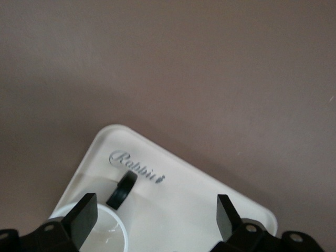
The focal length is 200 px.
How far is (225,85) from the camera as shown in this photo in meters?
0.296

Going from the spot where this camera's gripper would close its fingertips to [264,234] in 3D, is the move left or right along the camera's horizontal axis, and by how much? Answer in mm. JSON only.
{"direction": "right", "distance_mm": 58}

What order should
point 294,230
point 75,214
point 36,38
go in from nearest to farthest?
point 75,214 → point 36,38 → point 294,230

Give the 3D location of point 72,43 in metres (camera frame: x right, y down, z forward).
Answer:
(-0.139, -0.121, 0.288)

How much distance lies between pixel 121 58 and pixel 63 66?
84 millimetres

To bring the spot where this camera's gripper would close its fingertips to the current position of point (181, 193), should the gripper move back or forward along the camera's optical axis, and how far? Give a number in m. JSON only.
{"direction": "forward", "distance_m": 0.143}

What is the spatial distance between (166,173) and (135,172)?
1.81 inches

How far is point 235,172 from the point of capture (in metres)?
0.308

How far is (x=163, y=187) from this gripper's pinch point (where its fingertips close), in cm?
14.4

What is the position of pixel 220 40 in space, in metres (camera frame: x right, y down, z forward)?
(0.072, -0.125, 0.290)

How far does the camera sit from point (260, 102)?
0.298 metres

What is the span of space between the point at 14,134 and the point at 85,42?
6.72 inches

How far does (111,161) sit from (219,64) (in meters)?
0.212

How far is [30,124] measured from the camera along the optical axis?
297 mm

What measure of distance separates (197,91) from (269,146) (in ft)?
0.452

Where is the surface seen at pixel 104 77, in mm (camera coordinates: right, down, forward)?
(-94, -73, 293)

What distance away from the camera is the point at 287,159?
30.6 cm

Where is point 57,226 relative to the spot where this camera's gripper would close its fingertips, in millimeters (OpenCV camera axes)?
(-48, -11, -58)

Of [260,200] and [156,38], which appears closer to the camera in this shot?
[156,38]

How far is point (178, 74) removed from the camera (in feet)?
0.963

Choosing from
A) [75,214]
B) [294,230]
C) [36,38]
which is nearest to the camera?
[75,214]

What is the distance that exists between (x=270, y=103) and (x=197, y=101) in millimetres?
109

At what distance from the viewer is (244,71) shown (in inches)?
11.57

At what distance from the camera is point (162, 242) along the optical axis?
1.028 ft

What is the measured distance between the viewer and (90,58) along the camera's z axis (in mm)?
290

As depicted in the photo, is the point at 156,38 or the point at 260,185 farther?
the point at 260,185

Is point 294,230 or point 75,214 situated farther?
point 294,230
